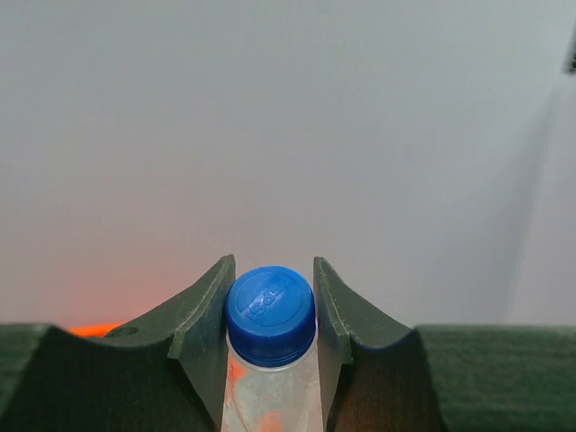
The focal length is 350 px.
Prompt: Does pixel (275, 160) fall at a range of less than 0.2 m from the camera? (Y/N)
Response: N

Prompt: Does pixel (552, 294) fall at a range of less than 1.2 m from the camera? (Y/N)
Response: Y

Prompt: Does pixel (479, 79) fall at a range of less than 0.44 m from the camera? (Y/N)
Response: N

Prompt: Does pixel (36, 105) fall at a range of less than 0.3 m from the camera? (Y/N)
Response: N

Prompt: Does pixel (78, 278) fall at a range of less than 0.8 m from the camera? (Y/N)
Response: Y

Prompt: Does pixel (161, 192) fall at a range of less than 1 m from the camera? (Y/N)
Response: Y

